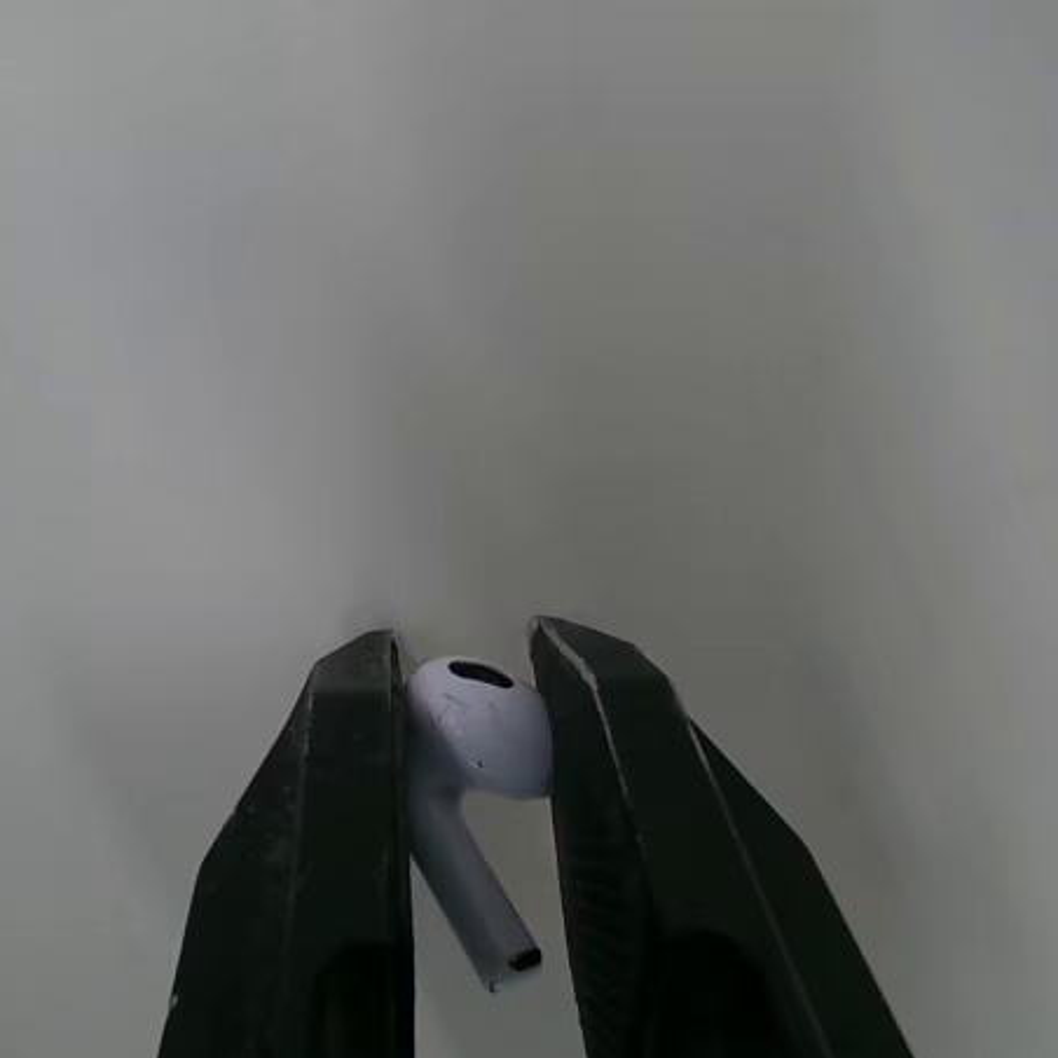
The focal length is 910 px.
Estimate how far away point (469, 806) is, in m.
0.104
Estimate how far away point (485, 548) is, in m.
0.102
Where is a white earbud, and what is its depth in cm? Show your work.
Position in the image: (476, 745)
Opposite edges: (477, 660), (483, 983)
Span in the image = √((483 - 477)² + (983 - 660)²) = 323 px
Real span ≈ 2.9 cm
Depth = focal length · real span / span in the image = 910 · 2.9 / 323 = 8.2 cm
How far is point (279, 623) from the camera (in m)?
0.105
